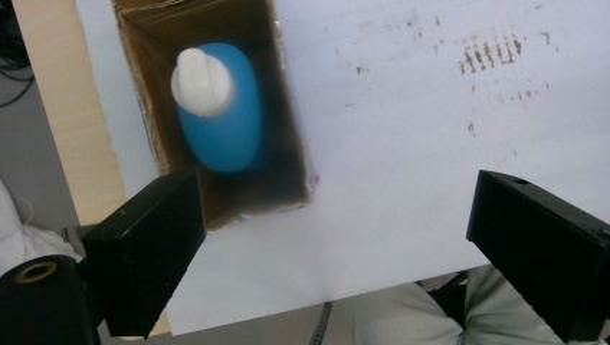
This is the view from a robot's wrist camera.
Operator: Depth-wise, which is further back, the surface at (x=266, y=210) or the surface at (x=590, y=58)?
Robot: the surface at (x=590, y=58)
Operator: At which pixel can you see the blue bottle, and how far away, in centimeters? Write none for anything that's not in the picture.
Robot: (x=223, y=108), 17.8 centimeters
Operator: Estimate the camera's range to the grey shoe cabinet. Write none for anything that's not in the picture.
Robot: none
